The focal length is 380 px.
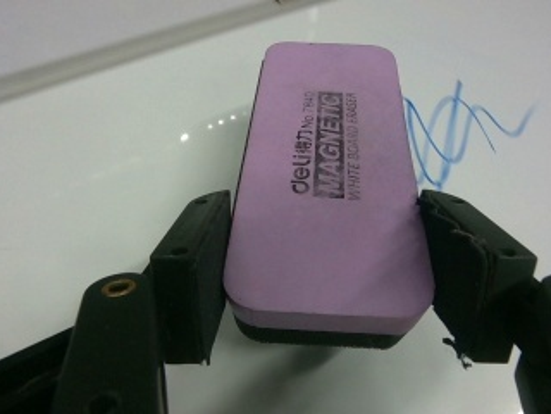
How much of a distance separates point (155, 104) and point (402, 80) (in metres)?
0.136

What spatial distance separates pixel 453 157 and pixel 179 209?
0.132m

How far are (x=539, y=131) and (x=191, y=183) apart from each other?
187 mm

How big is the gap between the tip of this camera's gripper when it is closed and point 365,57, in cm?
6.8

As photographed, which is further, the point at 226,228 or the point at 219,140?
the point at 219,140

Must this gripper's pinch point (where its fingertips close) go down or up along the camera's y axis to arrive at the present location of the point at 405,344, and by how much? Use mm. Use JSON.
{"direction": "down", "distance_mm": 41}

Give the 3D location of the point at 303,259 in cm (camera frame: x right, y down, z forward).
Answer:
(0.7, 1.2, 8.5)

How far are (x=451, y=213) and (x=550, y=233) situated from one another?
115 millimetres

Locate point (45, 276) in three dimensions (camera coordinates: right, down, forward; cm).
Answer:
(-8.1, 2.5, 13.4)

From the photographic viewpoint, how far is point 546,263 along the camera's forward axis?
153 millimetres

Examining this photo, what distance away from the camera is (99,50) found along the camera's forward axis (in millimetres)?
202

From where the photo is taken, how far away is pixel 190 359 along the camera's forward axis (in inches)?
2.96

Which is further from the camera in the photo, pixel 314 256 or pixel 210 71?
pixel 210 71

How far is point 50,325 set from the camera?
0.410 ft

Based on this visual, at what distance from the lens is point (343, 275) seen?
8.3 cm

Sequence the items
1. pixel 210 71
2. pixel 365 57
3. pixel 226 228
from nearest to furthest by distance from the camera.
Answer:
pixel 226 228 < pixel 365 57 < pixel 210 71

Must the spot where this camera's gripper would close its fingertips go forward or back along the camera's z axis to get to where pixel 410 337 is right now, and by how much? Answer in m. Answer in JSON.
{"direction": "forward", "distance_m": 0.018}

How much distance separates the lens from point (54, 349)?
6.5 centimetres

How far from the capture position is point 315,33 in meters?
0.229

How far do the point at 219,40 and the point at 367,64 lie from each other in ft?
0.380

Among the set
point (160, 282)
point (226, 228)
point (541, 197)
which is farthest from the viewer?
point (541, 197)

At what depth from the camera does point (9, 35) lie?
218mm

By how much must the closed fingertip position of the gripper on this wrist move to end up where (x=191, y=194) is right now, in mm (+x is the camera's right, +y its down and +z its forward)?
(-49, -13, 45)

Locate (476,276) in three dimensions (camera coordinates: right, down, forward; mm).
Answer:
(38, 13, 69)

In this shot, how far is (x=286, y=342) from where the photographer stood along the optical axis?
90 mm

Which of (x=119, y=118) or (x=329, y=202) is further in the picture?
(x=119, y=118)

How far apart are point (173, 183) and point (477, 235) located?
12.2 cm
